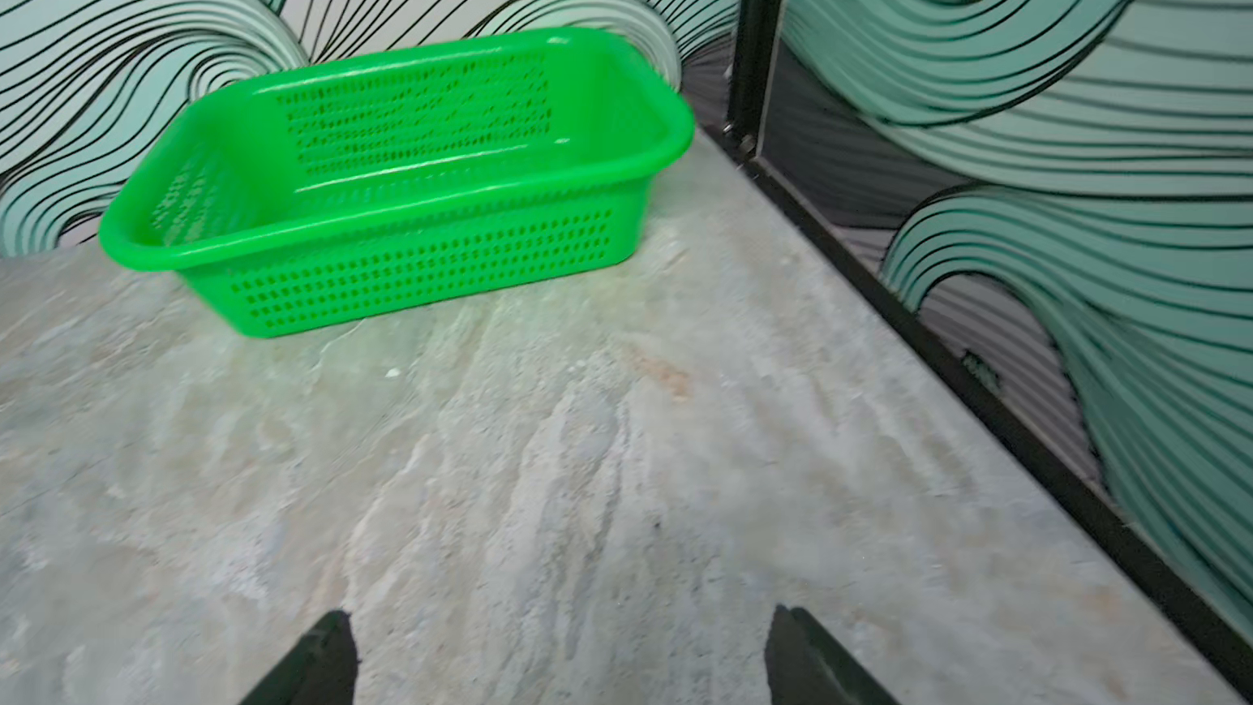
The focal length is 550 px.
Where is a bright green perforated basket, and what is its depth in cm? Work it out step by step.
Pixel: (417, 259)
Edge pixels: (100, 242), (692, 117)
Size in pixels = sqrt((692 - 100)^2 + (242 - 117)^2) = 605 px
Physical size ≈ 36.2 cm
Distance = focal length * physical size / size in pixels = 550 * 36.2 / 605 = 32.9 cm
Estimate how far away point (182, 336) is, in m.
0.402
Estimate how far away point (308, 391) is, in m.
0.351
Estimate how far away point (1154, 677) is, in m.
0.210
